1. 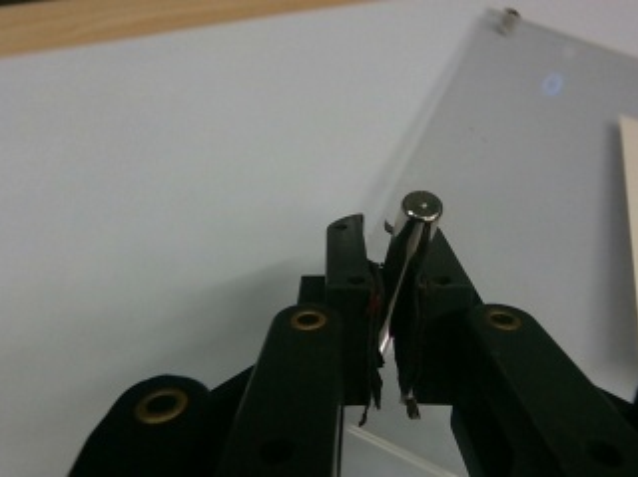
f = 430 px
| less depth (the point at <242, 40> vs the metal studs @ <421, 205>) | the metal studs @ <421, 205> |
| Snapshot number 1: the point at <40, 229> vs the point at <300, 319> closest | the point at <300, 319> |
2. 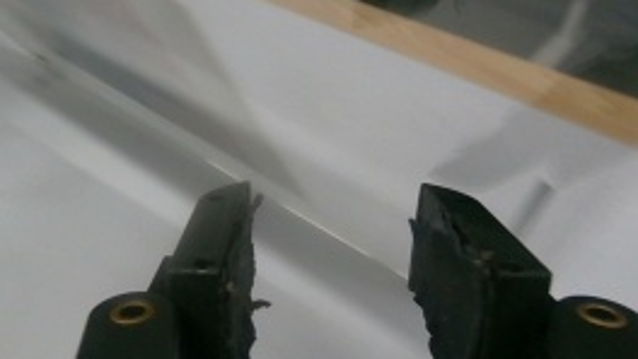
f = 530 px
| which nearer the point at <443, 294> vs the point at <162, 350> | the point at <162, 350> |
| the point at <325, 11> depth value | 476 mm |
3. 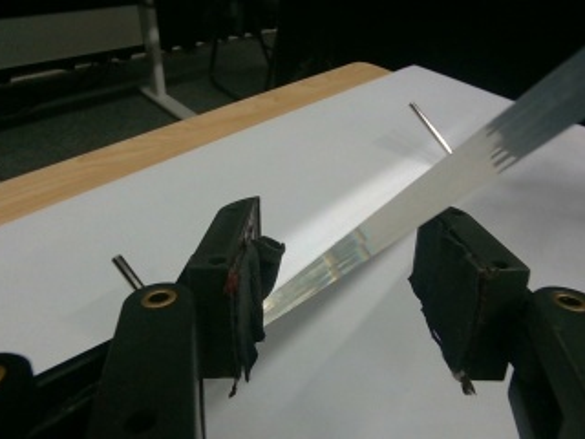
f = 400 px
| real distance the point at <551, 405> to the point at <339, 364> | 167 mm |
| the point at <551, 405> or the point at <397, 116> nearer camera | the point at <551, 405> |
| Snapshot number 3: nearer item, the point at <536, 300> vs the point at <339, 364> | the point at <536, 300> |
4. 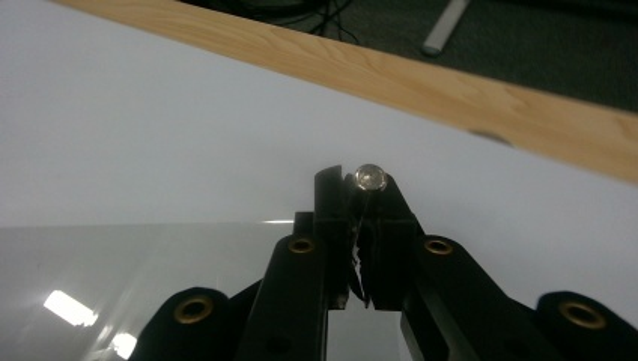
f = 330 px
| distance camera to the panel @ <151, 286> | 182 mm |
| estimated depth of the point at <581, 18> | 1317 mm |
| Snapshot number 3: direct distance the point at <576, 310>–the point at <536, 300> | 6 mm |
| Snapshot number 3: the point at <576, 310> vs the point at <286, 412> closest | the point at <576, 310> |
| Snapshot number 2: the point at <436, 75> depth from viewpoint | 375 mm |
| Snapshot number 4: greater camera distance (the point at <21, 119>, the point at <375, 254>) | the point at <21, 119> |
